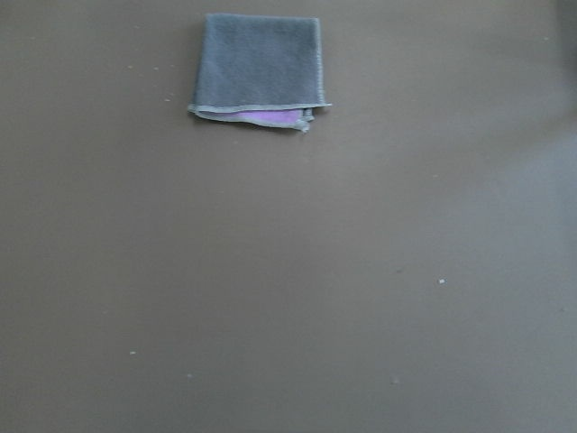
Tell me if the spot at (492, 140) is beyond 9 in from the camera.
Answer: yes
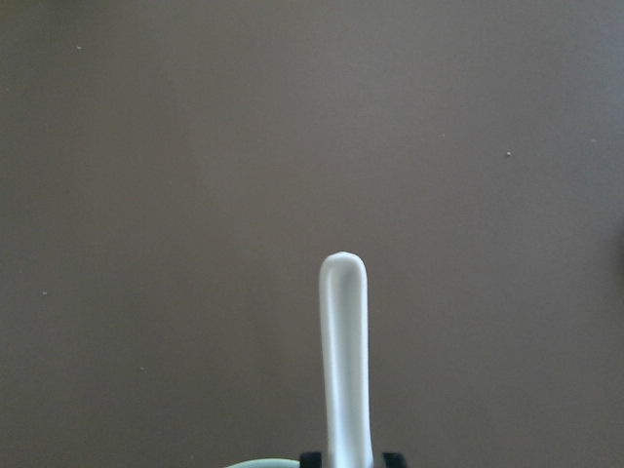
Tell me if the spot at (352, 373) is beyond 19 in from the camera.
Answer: no
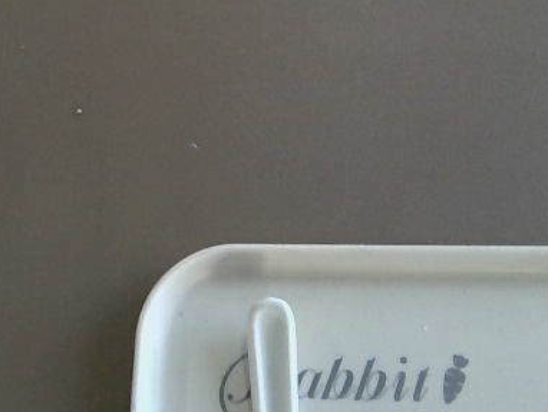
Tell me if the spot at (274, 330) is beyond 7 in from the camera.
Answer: yes
